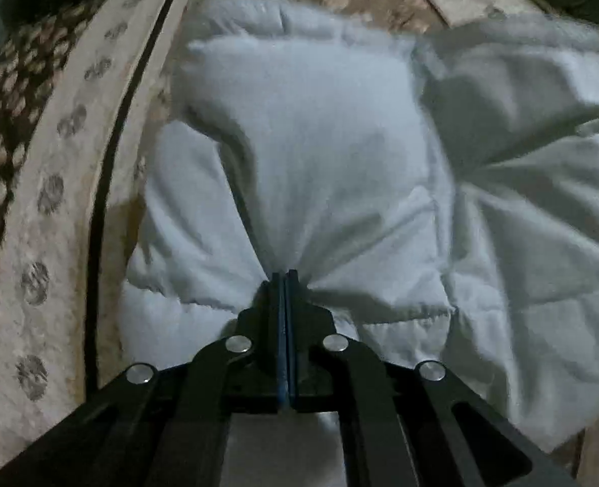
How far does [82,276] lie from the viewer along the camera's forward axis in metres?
0.239

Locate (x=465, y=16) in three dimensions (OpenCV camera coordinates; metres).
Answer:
(0.266, -0.334, 0.334)

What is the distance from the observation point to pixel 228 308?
10.4 cm

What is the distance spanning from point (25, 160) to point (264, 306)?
0.423 metres

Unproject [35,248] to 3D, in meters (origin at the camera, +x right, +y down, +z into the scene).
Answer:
(-0.284, 0.015, 0.249)

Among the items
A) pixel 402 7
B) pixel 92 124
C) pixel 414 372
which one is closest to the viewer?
pixel 414 372

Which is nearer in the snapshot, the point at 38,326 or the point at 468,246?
the point at 468,246

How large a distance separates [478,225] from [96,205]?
0.316m

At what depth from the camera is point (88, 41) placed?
0.360 meters

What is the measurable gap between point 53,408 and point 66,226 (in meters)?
0.187

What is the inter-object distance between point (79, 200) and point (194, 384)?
0.968ft

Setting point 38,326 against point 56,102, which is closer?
point 38,326

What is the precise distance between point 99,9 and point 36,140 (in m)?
0.352

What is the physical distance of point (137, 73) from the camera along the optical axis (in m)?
0.317

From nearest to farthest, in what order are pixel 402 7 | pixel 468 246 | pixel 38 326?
pixel 468 246 → pixel 38 326 → pixel 402 7

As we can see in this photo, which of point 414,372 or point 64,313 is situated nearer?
point 414,372

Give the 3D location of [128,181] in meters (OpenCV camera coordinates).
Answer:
(-0.165, -0.057, 0.266)

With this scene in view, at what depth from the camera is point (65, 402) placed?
0.649 ft

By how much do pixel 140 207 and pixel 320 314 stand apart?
22.8 centimetres

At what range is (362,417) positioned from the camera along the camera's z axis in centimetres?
5.6

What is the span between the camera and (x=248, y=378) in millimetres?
72

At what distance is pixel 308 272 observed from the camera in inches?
4.76

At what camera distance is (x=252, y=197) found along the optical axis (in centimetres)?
11.8
